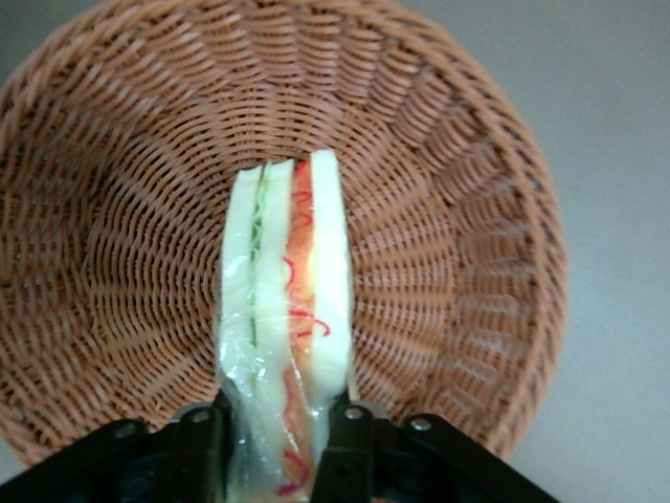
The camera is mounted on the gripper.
Does the spot at (76,146) lie farther from the camera than the spot at (337,191)? Answer yes or no. yes
What's the camera depth reading for the spot at (277,87)? That's 219 mm.
What's the depth of the spot at (248,177) in this frame? The depth is 163 mm.
Depth estimate for the spot at (499,61), please. 231 mm or so.
